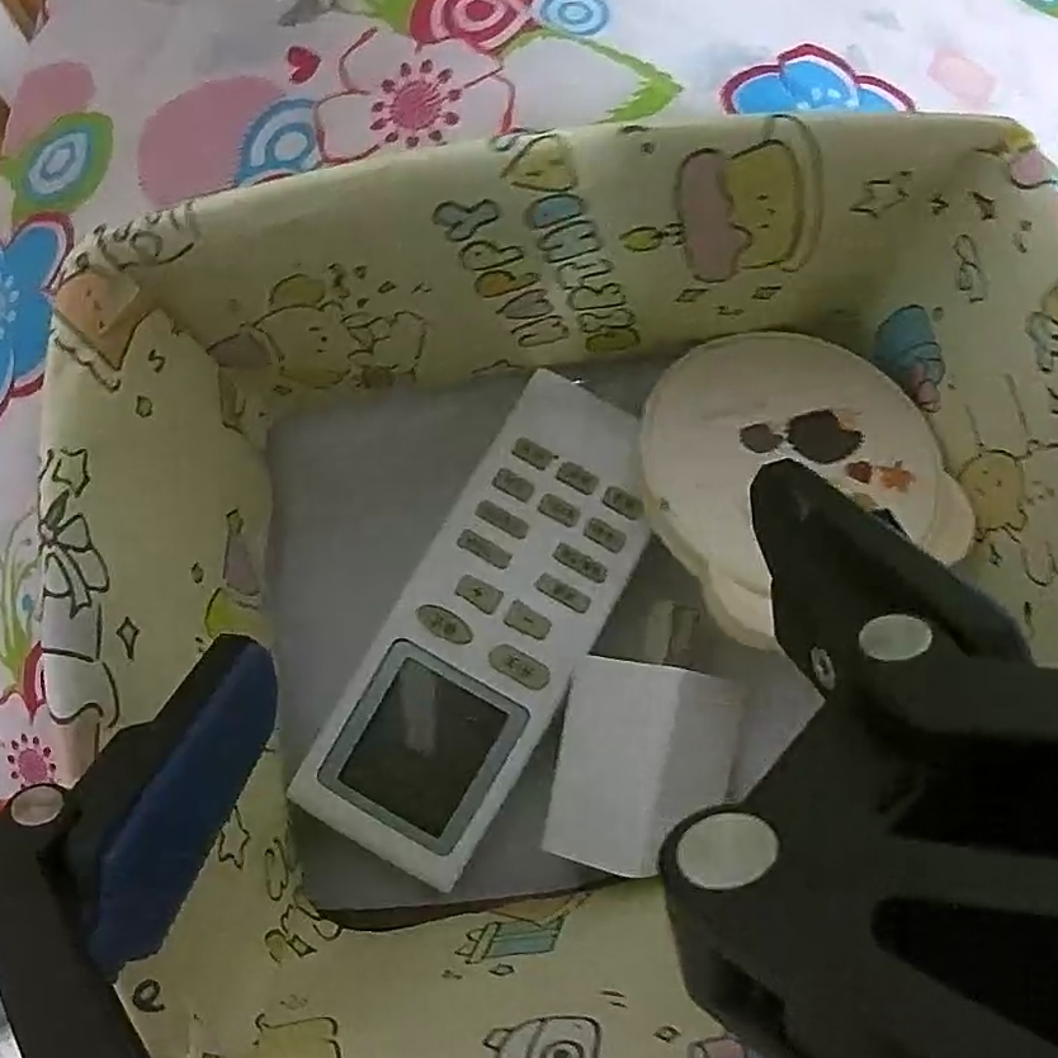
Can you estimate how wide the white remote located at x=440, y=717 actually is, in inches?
Just about 1.7 inches.
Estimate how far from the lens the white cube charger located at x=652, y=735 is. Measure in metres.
Somewhere near 0.149 metres.
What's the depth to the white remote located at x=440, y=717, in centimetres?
Estimated at 16.3 centimetres.
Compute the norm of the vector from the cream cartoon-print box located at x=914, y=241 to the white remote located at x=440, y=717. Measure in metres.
0.153 metres
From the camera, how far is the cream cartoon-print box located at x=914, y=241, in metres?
It's roughly 0.166 metres from the lens.
